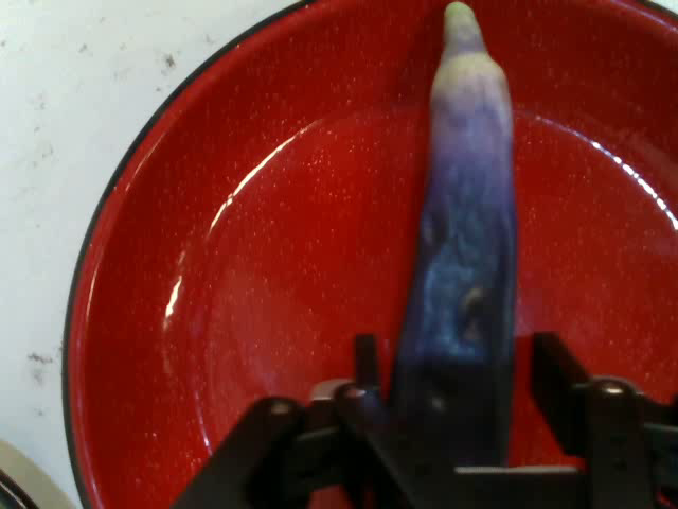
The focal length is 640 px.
Prompt: In this image, which is closer: point (118, 79) or point (459, 434)? Reply in plain English.
Response: Should be point (459, 434).

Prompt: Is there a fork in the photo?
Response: No

Prompt: Distance of point (400, 371) relative to point (342, 24)? In inches, please. Reply in plain English.
Response: About 4.5 inches, straight-line.

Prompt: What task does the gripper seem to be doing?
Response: It seems to be picking up or placing a long purple object on a red dish.

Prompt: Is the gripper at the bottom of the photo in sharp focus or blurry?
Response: Blurry

Prompt: Can you estimate how far point (76, 204) is from the red plate at (266, 298)? In inches, please. Reply in plain English.
Response: Roughly 3.1 inches in a straight line.

Prompt: What is the direct line distance between point (459, 434) and point (405, 235)? In inches, please. Reply in plain English.
Response: ~2.7 inches

